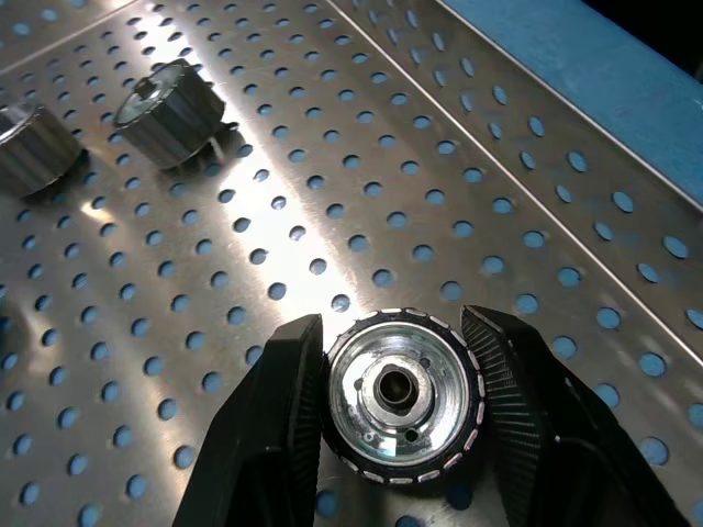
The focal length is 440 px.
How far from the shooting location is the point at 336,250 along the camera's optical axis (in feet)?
0.479

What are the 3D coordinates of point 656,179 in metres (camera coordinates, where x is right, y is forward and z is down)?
(0.098, 0.137, -0.028)

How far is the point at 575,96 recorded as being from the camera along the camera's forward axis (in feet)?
0.506

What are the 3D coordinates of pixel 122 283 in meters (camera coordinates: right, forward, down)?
(-0.083, 0.155, 0.006)

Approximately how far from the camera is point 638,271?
12.6cm

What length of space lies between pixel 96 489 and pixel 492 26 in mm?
215

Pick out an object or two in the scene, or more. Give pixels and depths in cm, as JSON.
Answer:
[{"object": "metal roller", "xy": [398, 399], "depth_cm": 9.2}]

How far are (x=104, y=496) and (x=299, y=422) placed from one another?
0.287 ft

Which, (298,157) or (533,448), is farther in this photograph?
(298,157)

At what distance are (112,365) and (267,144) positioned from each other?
98mm

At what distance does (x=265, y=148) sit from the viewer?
6.73 inches

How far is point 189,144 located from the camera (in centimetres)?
16.8

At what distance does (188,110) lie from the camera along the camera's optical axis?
0.163 metres

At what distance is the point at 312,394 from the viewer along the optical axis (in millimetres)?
88

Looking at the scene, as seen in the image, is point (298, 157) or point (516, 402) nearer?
point (516, 402)

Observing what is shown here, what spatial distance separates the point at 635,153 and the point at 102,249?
0.632 feet

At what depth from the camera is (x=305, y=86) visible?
183 mm

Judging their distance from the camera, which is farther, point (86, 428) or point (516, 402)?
point (86, 428)
